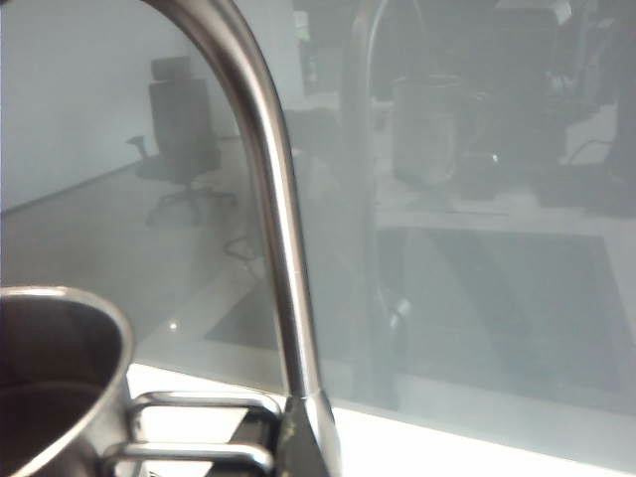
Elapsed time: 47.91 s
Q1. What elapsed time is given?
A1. 47.91 s

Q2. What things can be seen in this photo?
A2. A curved metal pipe, a metal cup with a wire handle, a glossy gray panel, and a reflected office chair

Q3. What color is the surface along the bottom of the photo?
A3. Bright white

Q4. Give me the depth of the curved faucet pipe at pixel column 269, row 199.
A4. 23.7 centimetres

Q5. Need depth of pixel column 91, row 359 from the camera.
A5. 11.2 centimetres

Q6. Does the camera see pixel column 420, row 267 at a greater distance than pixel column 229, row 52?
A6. Yes

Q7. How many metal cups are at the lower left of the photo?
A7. There is one metal cup.

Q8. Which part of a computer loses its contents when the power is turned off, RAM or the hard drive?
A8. RAM

